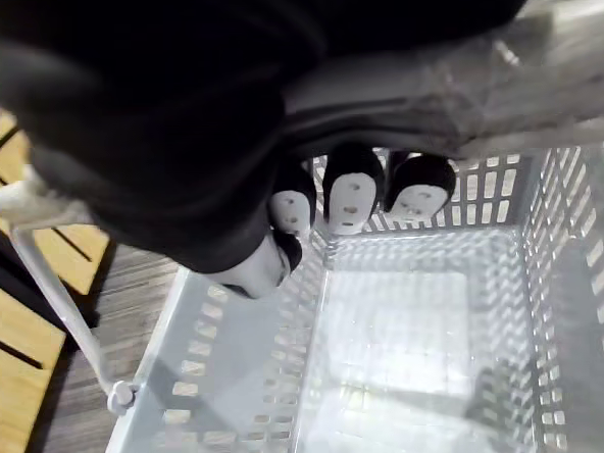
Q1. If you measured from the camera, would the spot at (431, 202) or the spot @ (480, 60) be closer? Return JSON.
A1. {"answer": "spot @ (480, 60)"}

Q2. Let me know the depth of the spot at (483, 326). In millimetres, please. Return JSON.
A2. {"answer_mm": 300}

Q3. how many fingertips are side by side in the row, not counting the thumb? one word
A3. three

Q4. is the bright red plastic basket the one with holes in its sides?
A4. the basket with holes in its sides is pale grey, not red.

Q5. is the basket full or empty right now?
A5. the basket looks empty.

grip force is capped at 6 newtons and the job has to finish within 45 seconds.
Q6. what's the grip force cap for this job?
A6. the grip force is capped at 6 newtons.

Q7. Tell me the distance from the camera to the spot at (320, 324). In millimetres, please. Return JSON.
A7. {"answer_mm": 349}

